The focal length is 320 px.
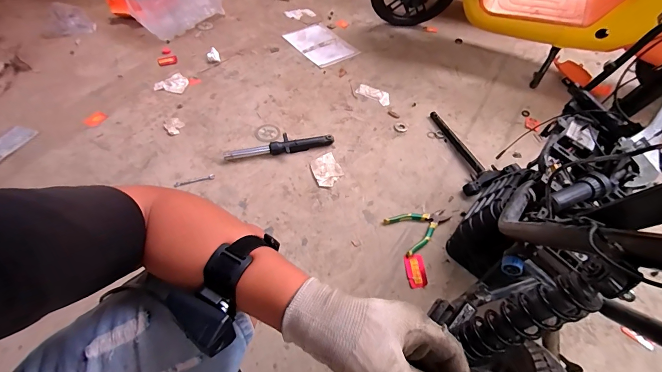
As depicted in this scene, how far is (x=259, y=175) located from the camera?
41.00 inches

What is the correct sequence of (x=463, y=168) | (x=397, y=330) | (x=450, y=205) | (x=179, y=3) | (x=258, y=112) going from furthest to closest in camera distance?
(x=179, y=3), (x=258, y=112), (x=463, y=168), (x=450, y=205), (x=397, y=330)

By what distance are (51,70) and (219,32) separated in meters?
0.70

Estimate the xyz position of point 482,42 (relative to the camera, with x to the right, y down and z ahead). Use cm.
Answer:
(80.1, -76.0, 169.8)

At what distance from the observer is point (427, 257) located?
901mm

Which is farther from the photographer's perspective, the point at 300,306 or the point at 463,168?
the point at 463,168

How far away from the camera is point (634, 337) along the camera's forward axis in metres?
0.82

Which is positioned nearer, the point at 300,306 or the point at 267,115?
the point at 300,306

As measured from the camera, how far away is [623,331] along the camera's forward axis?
0.83 m

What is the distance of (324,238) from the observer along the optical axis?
0.92m

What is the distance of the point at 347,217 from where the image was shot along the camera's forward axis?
96.6 cm

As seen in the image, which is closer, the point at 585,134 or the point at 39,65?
the point at 585,134

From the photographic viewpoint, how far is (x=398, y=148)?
1.17 m

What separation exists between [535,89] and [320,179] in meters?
1.13

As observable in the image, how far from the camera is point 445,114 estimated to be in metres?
1.31

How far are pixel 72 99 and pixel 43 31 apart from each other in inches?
19.50

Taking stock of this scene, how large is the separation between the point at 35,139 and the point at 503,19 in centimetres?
182.0

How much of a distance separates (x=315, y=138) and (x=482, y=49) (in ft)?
3.69

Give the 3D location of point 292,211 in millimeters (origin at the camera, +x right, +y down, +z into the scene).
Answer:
(-118, 77, 973)

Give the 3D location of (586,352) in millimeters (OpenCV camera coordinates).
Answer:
(625, 408, 785)

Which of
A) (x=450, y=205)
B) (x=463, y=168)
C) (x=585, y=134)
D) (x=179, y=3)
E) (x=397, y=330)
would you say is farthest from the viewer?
(x=179, y=3)

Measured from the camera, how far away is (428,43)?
1671 mm

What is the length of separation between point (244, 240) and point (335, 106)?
1039 mm
